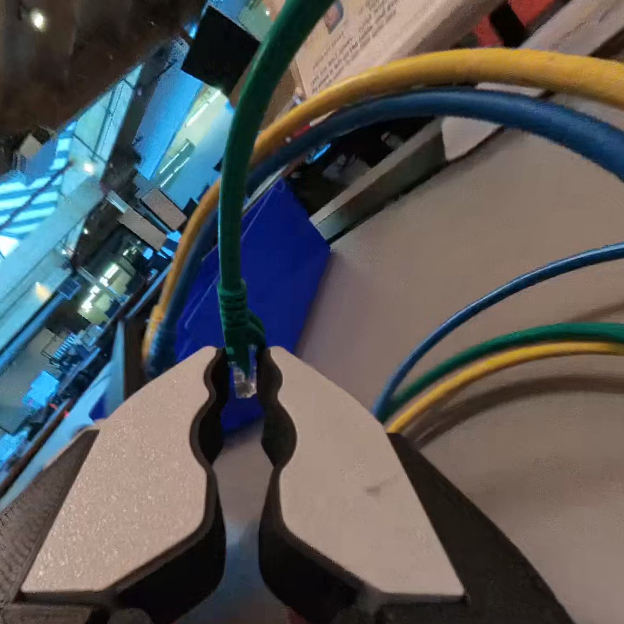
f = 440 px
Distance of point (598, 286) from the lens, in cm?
Roughly 21.5 cm.
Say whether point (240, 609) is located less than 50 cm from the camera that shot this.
yes
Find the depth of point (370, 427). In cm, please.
9.6 cm.
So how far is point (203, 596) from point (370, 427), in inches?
Close to 1.9 in.
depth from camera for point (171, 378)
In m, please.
Somewhere near 0.106 m.
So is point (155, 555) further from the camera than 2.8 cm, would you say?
yes
